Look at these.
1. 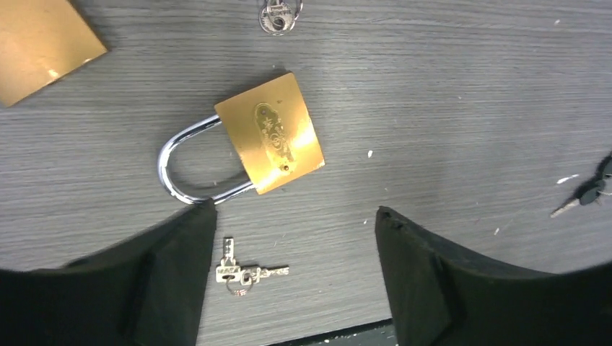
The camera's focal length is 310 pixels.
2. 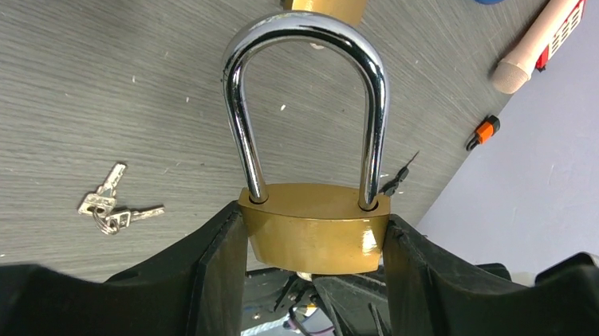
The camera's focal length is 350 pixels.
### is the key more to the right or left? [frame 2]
Left

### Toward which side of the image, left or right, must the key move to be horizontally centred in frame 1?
Left

